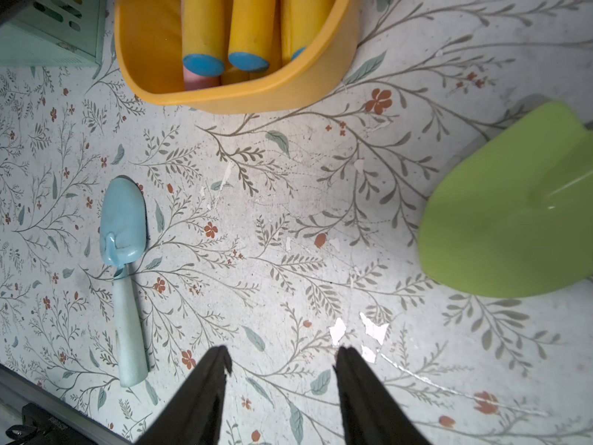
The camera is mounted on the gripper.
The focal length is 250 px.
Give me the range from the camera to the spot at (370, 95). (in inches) approx. 6.6 in
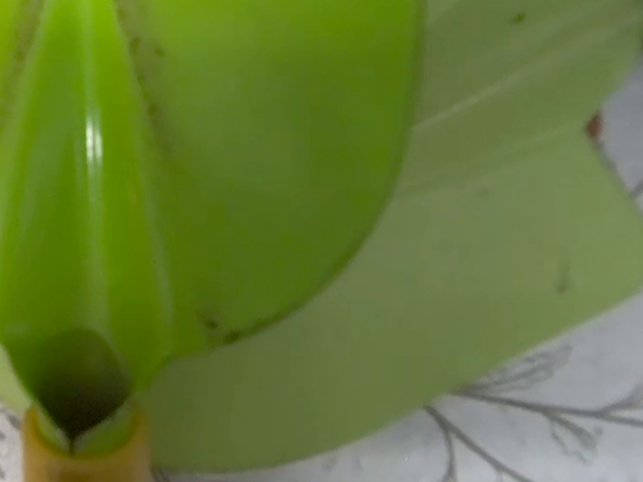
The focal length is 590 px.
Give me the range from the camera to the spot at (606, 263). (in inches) approx. 4.2 in
